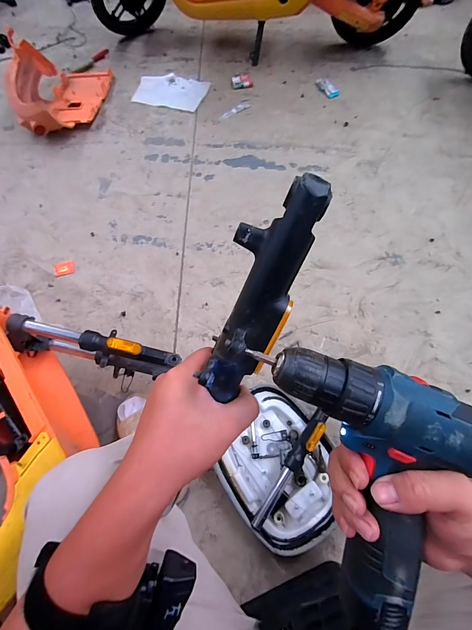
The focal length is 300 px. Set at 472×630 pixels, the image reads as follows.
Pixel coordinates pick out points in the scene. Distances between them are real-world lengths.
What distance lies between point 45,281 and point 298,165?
0.99 m

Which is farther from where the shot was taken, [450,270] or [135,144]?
[135,144]

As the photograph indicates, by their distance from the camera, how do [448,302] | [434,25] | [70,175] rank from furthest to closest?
[434,25], [70,175], [448,302]

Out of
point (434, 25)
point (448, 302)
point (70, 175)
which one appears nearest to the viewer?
point (448, 302)

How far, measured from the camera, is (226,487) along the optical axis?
0.70 metres

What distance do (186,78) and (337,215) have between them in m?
0.99

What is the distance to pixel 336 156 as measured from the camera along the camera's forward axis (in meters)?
1.17

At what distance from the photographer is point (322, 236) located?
1.00 meters

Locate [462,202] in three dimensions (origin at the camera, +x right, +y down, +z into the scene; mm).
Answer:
(798, -397, 1061)

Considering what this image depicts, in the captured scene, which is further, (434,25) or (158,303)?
(434,25)

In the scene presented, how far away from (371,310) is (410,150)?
71.2cm

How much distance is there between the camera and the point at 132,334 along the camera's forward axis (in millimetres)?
896

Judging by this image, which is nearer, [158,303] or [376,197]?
[158,303]

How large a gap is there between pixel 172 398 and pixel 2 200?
1.31 metres

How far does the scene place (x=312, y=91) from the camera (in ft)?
4.28

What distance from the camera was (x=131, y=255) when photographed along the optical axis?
101.3cm

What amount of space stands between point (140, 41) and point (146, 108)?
50.7 cm

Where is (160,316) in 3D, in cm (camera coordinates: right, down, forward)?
(-23.1, 0.5, 92.2)

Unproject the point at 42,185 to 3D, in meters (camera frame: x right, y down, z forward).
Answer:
(-0.743, -0.499, 1.154)

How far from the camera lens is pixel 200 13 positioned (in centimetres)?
131.7

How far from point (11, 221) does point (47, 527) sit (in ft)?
3.77

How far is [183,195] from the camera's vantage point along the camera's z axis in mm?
1122

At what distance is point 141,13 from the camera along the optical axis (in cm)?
149.3
